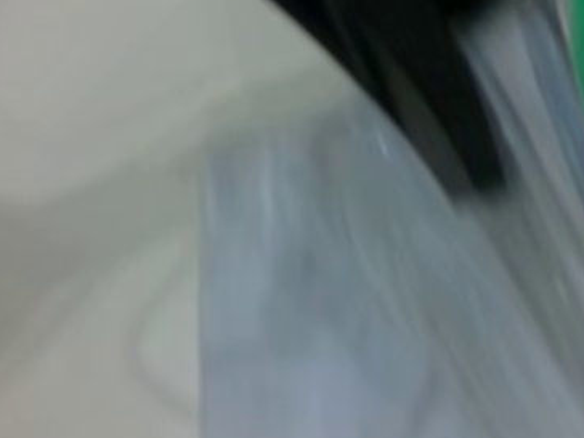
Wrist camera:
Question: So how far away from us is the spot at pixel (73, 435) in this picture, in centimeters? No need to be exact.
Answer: 33

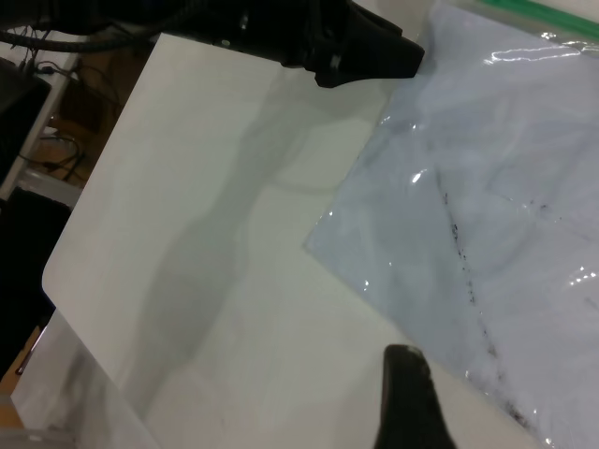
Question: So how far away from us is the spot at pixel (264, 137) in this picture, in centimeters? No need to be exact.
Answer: 49

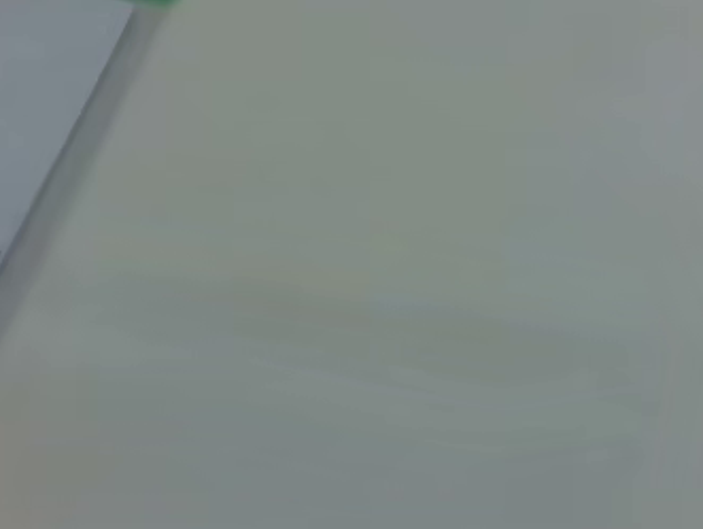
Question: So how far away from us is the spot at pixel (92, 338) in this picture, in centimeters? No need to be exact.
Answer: 51

